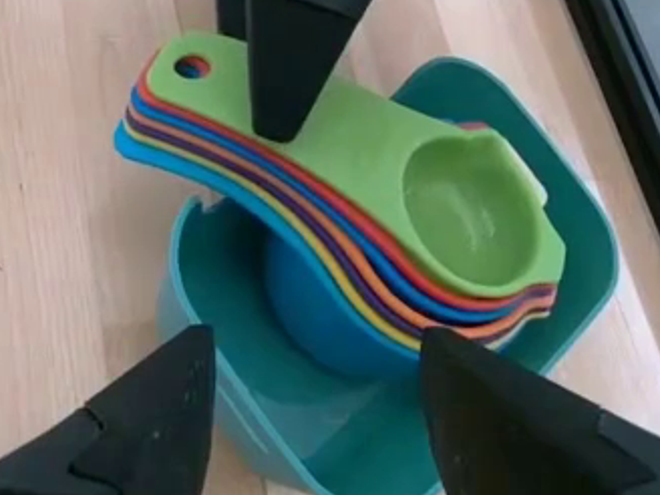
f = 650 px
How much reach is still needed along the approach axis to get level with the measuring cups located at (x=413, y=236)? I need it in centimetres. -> 7.5cm.
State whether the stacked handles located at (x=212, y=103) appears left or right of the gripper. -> Left.
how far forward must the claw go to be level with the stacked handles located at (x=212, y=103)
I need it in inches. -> 3.5in.
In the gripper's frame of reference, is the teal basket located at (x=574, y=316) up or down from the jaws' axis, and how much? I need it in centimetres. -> Down 4.1cm.
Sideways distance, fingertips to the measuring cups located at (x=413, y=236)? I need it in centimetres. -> Right 3.4cm.
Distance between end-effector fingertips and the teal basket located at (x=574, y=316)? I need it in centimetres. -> 14.6cm.
